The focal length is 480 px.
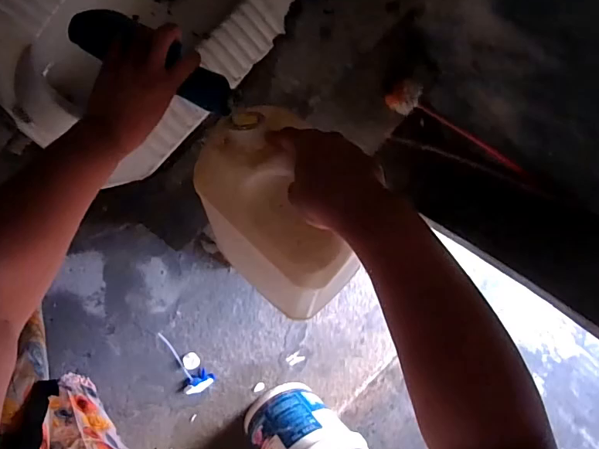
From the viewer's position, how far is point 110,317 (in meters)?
1.042

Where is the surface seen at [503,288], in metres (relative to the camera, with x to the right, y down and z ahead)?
(0.797, 0.236, 1.704)

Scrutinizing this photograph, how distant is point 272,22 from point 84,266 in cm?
64.7

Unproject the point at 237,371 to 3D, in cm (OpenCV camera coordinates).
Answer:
(-17.3, 43.1, 133.5)

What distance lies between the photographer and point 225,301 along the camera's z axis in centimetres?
120.1

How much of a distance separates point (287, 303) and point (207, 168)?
0.218 metres

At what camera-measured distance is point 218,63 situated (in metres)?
0.797

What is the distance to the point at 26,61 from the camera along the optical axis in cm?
62.2

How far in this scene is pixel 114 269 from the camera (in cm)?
101.0

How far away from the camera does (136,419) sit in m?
1.203

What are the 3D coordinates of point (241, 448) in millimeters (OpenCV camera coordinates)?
(-176, 770, 1494)

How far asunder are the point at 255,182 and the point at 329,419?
114.9 cm

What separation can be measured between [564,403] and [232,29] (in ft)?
4.725

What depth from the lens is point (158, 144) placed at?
0.806 m

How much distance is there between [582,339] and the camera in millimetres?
1394

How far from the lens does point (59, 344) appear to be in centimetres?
99.4
